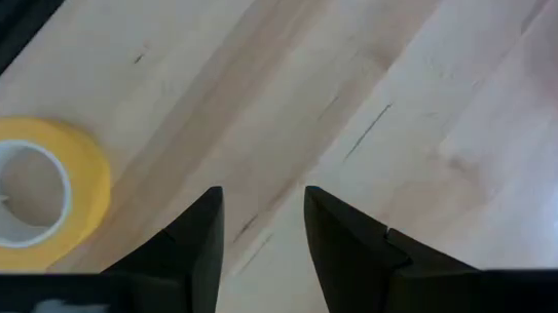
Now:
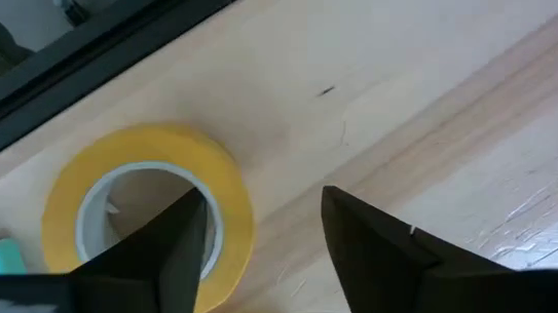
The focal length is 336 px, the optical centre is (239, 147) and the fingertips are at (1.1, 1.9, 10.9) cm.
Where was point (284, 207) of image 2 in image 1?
[135, 160]
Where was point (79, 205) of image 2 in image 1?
out of view
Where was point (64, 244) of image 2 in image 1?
out of view
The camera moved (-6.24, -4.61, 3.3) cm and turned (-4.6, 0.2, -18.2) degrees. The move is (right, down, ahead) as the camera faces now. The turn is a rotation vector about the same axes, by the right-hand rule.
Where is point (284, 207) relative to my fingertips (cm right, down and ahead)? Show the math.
Same point in image 1: (135, 160)
Lens distortion: small
With the camera's turn undone = (135, 160) rotated by (4.6, -0.2, 18.2) degrees = (139, 100)
Disparity in x = 139 - 284 = -145 px
Pixels from centre = 139 - 239 = -100 px
Depth = (focal length × move right - pixels from centre × move ahead) / disparity = (336 × (-6.24) - (-100) × 3.3) / (-145) = (-2096.64 - (-330)) / (-145) = -1766.64 / (-145) = 12.2 cm
Right of the camera = (x - centre x) × depth / focal length = (284 - 239) × 12.2 / 336 = 1.6 cm
Down from the camera = (y - centre y) × depth / focal length = (207 - 147) × 12.2 / 336 = 2.2 cm
From the fingertips = (right, down, depth) - fingertips = (1.6, 2.2, 12.2) - (1.1, 1.9, 10.9) = (0.5, 0.3, 1.3) cm
Between the fingers? maybe
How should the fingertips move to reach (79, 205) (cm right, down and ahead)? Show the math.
Same point in image 1: out of view, so can't triangulate
Estimated depth ≈ 9.2 cm
Right of the camera = (x - centre x) × depth / focal length = (79 - 239) × 9.2 / 336 = -4.4 cm
Down from the camera = (y - centre y) × depth / focal length = (205 - 147) × 9.2 / 336 = 1.6 cm
From the fingertips = (right, down, depth) - fingertips = (-4.4, 1.6, 9.2) - (1.1, 1.9, 10.9) = (-5.5, -0.3, -1.7) cm
Between the fingers? no
